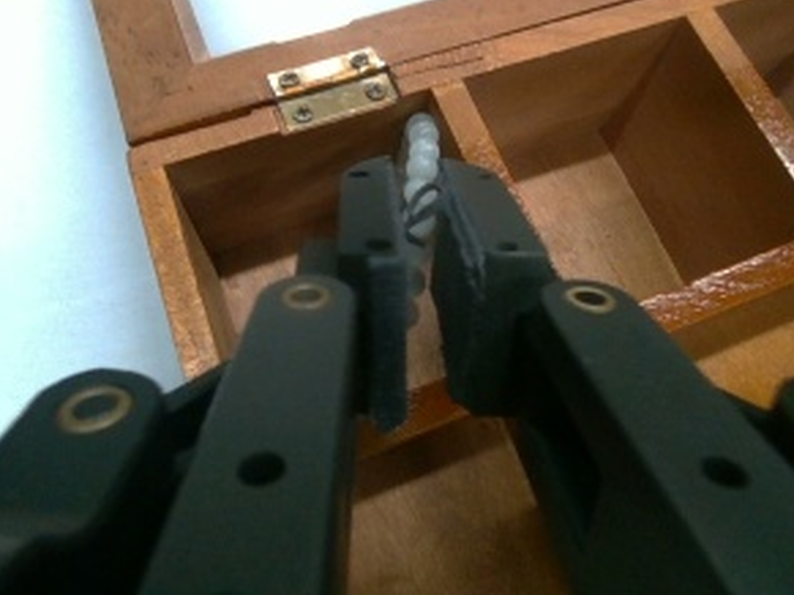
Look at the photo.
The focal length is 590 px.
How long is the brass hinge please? Roughly 2.4 cm.
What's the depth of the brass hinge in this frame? Roughly 12.3 cm.
